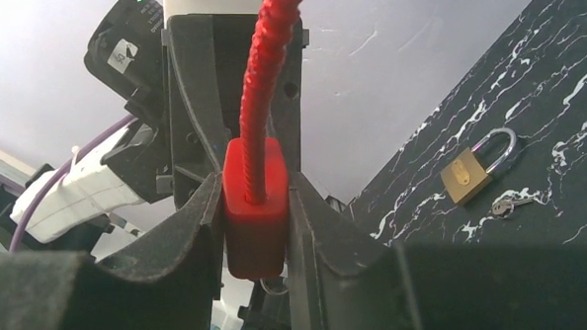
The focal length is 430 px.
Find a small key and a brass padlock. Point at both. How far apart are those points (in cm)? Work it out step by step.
Small key: pixel (504, 206), depth ≈ 44.4 cm
Brass padlock: pixel (466, 177), depth ≈ 49.9 cm
Gap in the image plane ≈ 2.8 cm
Depth gap = 49.9 − 44.4 = 5.5 cm
Straight-line distance = √(gap in the image plane² + depth gap²) = √(2.8² + 5.5²) = 6.2 cm
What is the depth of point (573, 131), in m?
0.423
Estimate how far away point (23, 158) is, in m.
0.801
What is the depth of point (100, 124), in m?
0.767
